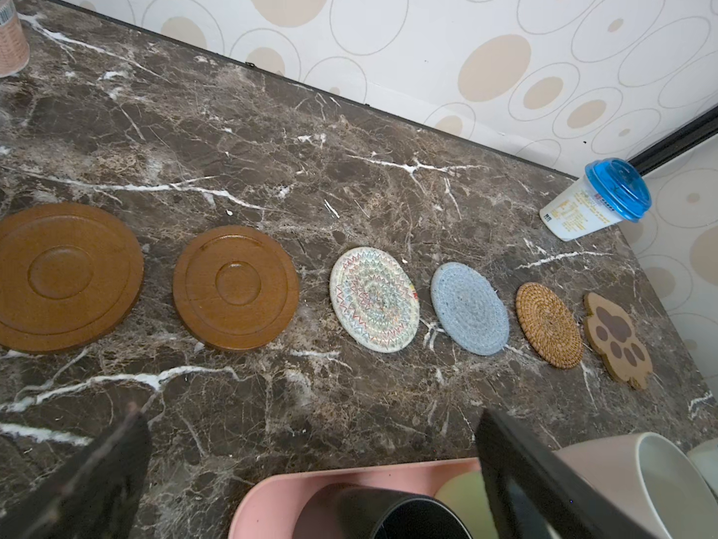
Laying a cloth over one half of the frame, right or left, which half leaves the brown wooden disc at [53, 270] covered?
Left

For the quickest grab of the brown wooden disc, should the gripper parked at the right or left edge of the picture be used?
Left

